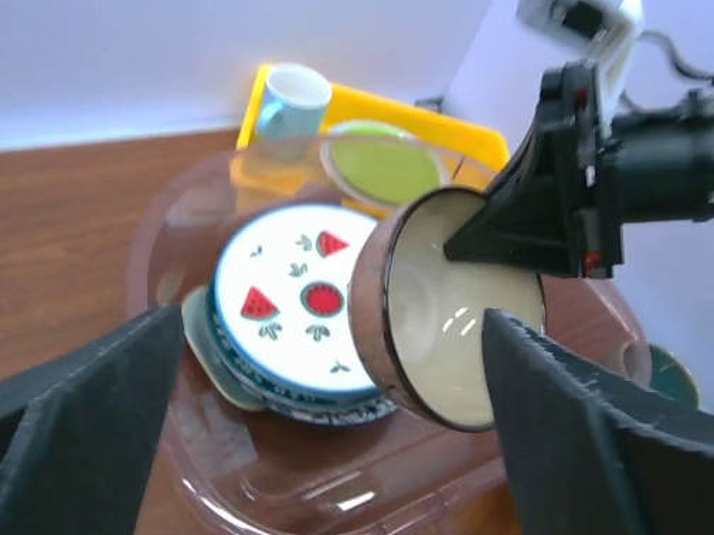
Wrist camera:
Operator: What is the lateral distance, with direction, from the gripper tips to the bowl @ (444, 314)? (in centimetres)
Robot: Right 6.0 centimetres
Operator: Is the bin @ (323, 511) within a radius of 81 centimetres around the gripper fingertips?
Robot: Yes
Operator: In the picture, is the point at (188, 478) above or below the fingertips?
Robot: Below
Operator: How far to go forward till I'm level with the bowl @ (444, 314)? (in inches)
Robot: About 4.2 inches
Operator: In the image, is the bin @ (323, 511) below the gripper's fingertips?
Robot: Yes
